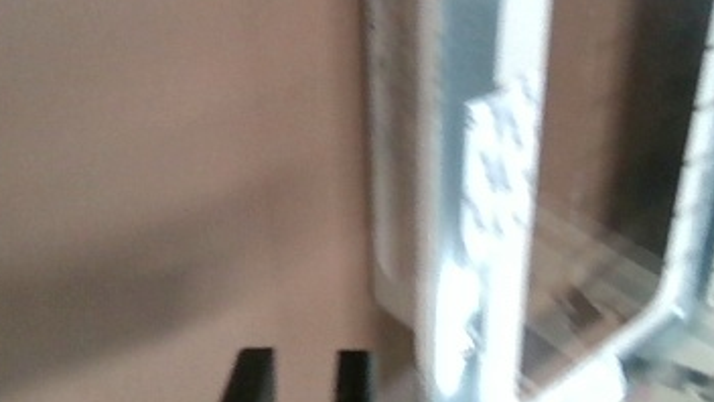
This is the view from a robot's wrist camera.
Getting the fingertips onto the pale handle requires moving 1.5 cm right, 5.1 cm up and 7.0 cm forward.
